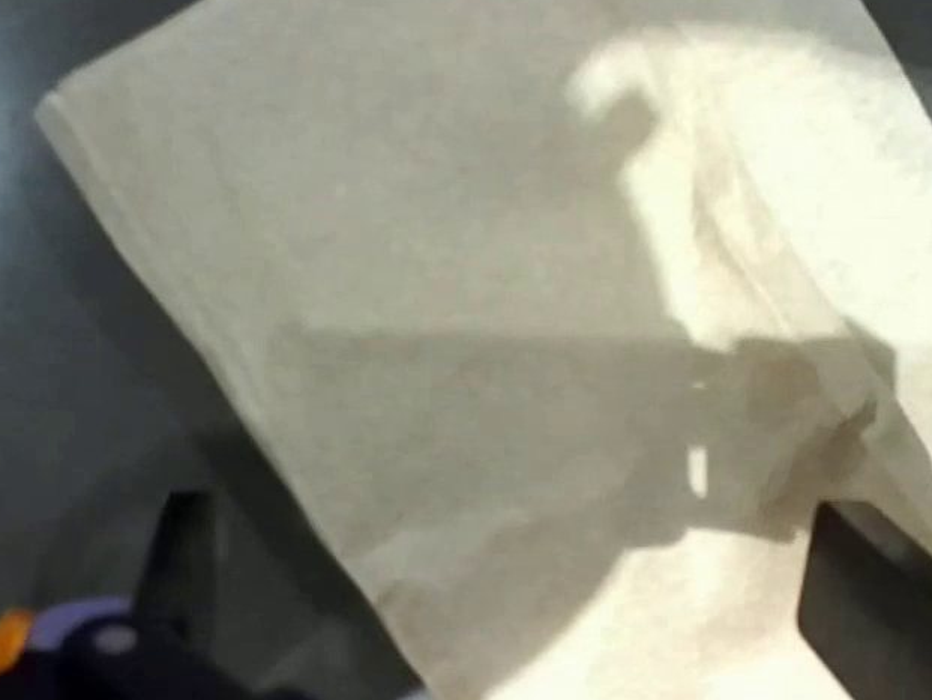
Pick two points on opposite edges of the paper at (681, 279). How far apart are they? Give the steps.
Real span ≈ 12.8 cm
Endpoints: (304, 516), (931, 123)
Span in pixels = √((931 - 304)² + (516 - 123)²) = 740 px
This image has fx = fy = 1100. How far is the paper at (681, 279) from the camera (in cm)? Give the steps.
Depth = focal length · real span / span in pixels = 1100 · 12.8 / 740 = 19.0 cm
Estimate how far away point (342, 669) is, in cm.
19.7
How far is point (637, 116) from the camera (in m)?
0.187
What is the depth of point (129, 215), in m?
0.184
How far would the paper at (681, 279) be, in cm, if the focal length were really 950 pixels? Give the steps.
Depth = focal length · real span / span in pixels = 950 · 12.8 / 740 = 16.4 cm
